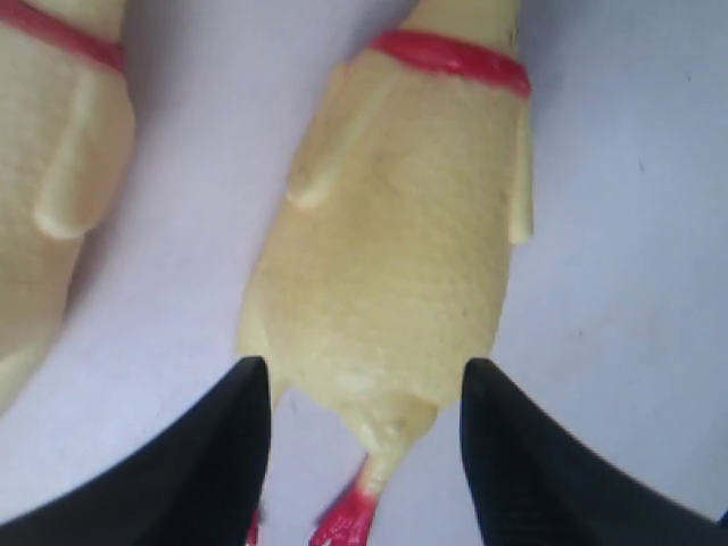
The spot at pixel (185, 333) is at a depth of 8.8 inches.
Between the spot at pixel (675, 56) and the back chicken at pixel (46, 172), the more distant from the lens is the spot at pixel (675, 56).
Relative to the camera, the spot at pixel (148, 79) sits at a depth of 7.8 inches.
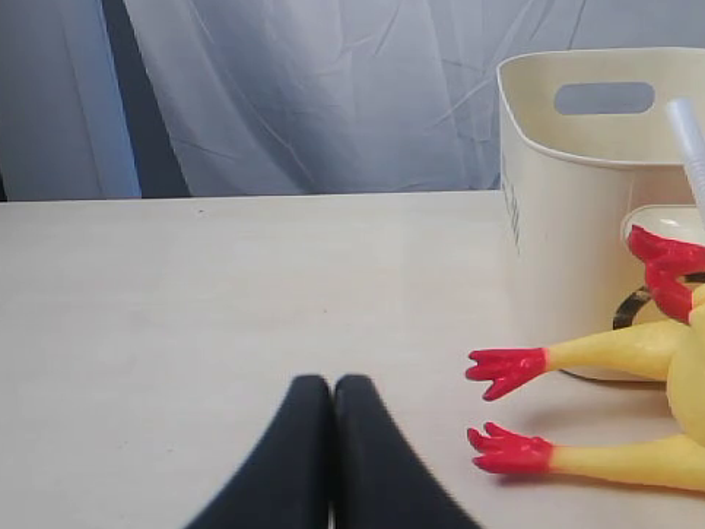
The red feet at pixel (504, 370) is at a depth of 15.1 inches.
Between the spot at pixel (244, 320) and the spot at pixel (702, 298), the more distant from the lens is the spot at pixel (244, 320).
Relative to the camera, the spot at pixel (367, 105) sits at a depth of 32.2 inches.
